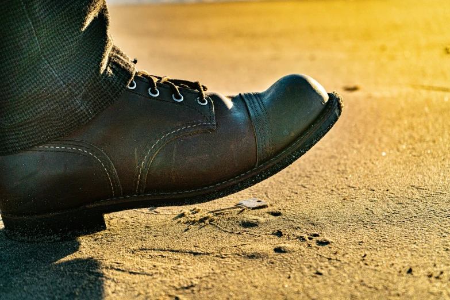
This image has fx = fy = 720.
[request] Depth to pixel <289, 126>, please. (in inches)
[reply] 25.4 in
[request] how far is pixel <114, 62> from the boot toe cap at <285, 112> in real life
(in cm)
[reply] 15.8 cm
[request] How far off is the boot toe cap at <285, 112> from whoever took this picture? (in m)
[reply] 0.648 m
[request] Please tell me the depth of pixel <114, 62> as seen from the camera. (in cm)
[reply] 61.4 cm
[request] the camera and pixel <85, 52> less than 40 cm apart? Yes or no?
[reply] No
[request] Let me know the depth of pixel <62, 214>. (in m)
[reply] 0.614 m
